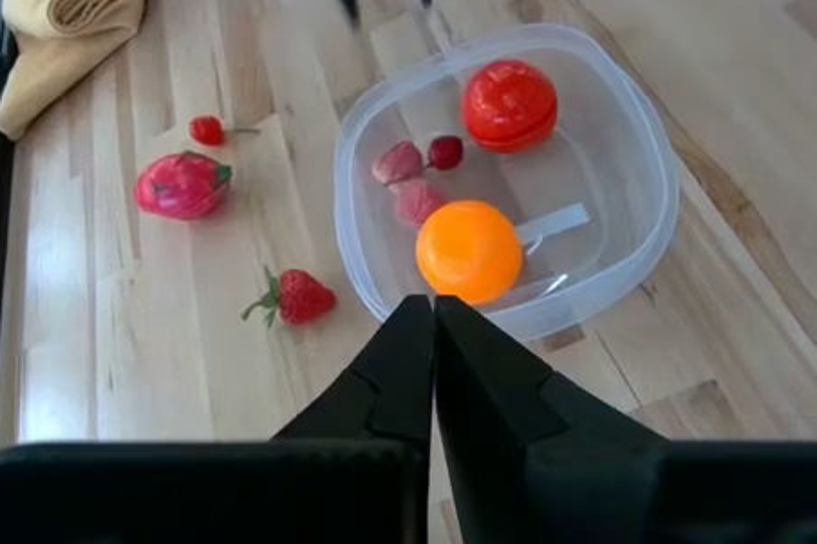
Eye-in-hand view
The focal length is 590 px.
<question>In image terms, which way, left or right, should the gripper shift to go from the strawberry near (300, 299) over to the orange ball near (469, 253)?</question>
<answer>Right</answer>
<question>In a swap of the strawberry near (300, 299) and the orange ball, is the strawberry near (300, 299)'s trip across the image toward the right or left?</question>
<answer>Right</answer>
